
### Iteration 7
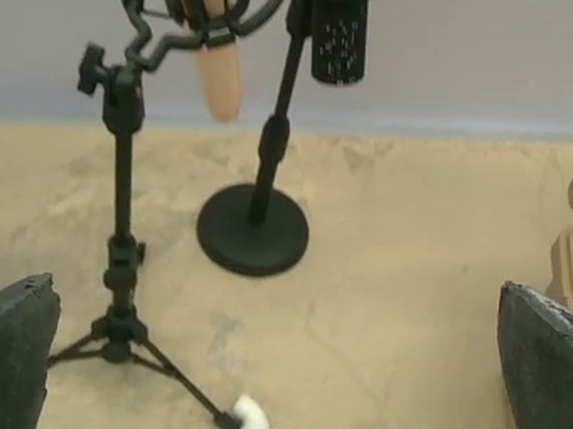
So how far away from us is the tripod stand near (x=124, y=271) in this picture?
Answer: Around 49.1 centimetres.
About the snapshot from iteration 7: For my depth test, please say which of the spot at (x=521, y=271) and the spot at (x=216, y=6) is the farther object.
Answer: The spot at (x=521, y=271).
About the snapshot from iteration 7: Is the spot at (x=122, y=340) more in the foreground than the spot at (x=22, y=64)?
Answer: Yes.

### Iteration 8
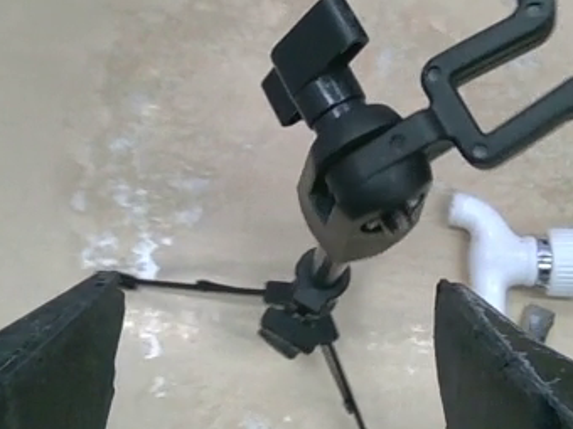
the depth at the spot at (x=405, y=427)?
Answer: Around 39.3 centimetres.

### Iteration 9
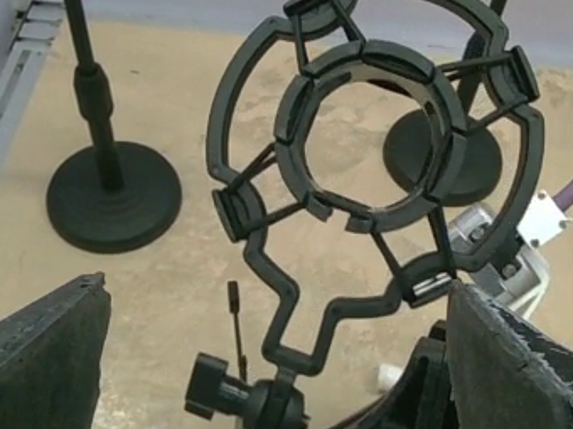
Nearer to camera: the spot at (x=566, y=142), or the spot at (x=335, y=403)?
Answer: The spot at (x=335, y=403).
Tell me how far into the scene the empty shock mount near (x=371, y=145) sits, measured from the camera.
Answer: Around 67.3 centimetres.
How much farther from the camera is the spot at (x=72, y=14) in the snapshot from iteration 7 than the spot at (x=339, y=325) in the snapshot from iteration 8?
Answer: 30.5 centimetres.
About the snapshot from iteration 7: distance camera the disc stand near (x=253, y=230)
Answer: Around 70.2 centimetres.
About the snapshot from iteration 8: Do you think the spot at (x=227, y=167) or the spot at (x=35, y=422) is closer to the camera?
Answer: The spot at (x=35, y=422).
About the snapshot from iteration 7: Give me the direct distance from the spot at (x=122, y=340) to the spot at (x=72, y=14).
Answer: Around 33.8 centimetres.
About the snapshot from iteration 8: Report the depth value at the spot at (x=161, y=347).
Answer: Around 39.9 centimetres.
